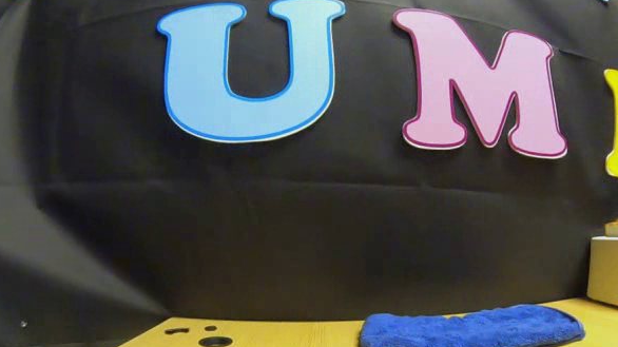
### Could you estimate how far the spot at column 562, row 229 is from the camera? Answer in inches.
22.3 in

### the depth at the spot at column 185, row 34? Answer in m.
0.536 m

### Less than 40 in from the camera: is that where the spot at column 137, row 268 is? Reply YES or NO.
YES

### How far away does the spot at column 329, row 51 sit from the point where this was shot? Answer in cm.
55.3 cm

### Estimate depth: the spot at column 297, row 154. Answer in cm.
55.5 cm

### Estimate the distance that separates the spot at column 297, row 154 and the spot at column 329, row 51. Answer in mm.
214 mm

